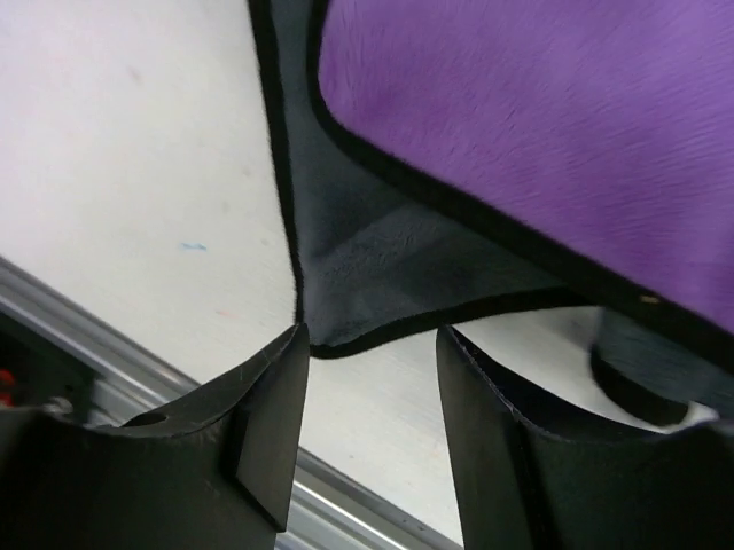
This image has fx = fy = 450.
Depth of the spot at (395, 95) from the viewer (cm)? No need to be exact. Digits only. 14
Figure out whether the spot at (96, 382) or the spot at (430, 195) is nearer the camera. spot at (430, 195)
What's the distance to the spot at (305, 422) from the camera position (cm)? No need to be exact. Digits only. 24
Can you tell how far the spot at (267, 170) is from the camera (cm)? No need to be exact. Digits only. 19
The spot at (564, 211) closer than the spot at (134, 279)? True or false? true
